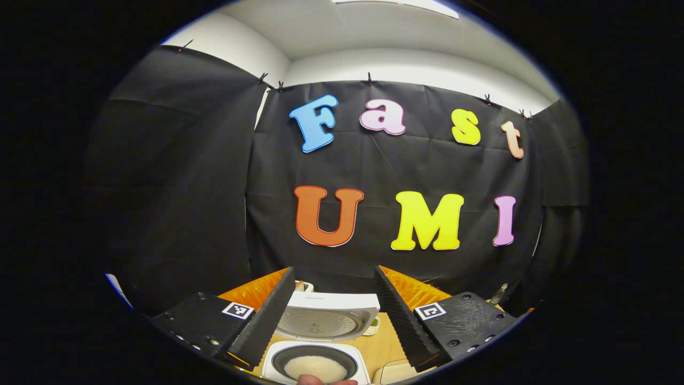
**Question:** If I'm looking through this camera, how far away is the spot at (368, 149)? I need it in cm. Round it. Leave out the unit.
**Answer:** 73

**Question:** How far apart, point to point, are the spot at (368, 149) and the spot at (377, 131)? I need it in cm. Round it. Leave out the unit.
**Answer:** 11

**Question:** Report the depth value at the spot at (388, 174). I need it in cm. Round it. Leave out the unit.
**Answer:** 71

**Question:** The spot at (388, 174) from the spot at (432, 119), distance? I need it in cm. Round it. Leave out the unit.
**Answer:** 40

